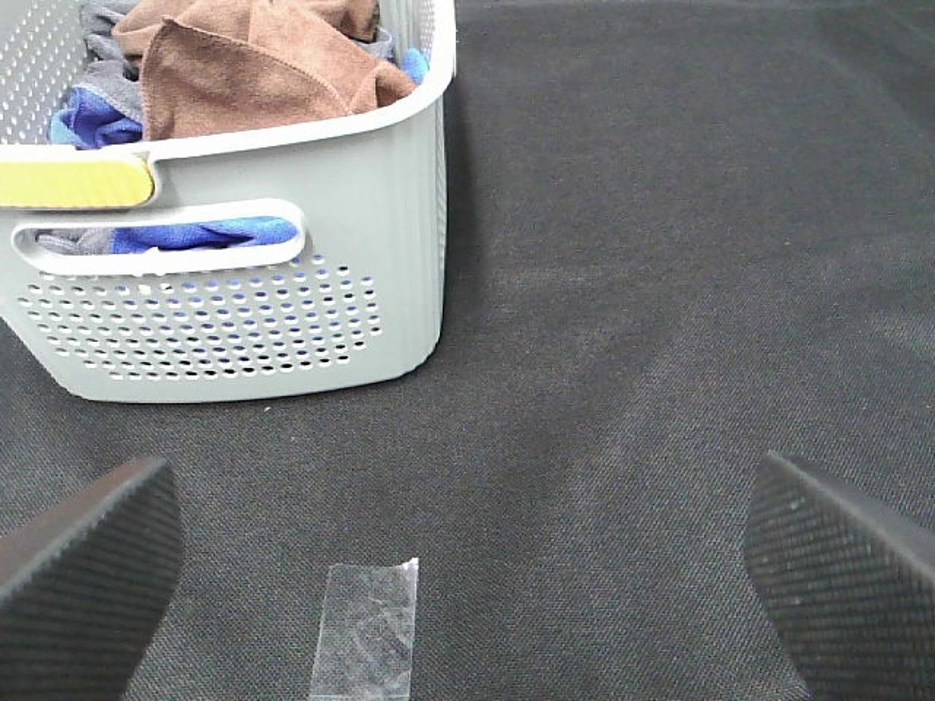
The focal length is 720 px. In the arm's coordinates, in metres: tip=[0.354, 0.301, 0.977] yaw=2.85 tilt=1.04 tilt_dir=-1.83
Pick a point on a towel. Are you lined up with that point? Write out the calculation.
Towel: pixel (249, 75)
Going straight down, the gripper lands: below the picture
Offset right in the picture: about -0.136 m
Offset up in the picture: about 0.342 m
Picture right, in the arm's axes = (cos(yaw), sin(yaw)) = (cos(2.85), sin(2.85)) = (-0.958, 0.287)
Picture up, in the arm's axes = (-sin(yaw), cos(yaw)) = (-0.287, -0.958)
Move = offset right * picture right + offset up * picture up = -0.136 * (-0.958, 0.287) + 0.342 * (-0.287, -0.958) = (0.032, -0.367) m
Target = tip + move = (0.354, 0.301) + (0.032, -0.367) = (0.386, -0.066) m
Distance to move = sqrt(0.032^2 + (-0.367)^2) = 0.368 m
Lined up (within 0.02 m)? 0.368 >= 0.02, so no
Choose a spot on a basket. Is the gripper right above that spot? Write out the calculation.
Basket: pixel (395, 192)
Going straight down, the gripper lands: below the picture
Offset right in the picture: about -0.033 m
Offset up in the picture: about 0.191 m
Picture right, in the arm's axes = (cos(yaw), sin(yaw)) = (cos(2.85), sin(2.85)) = (-0.958, 0.287)
Picture up, in the arm's axes = (-sin(yaw), cos(yaw)) = (-0.287, -0.958)
Move = offset right * picture right + offset up * picture up = -0.033 * (-0.958, 0.287) + 0.191 * (-0.287, -0.958) = (-0.023, -0.192) m
Target = tip + move = (0.354, 0.301) + (-0.023, -0.192) = (0.331, 0.109) m
Distance to move = sqrt((-0.023)^2 + (-0.192)^2) = 0.193 m
Lined up (within 0.02 m)? 0.193 >= 0.02, so no
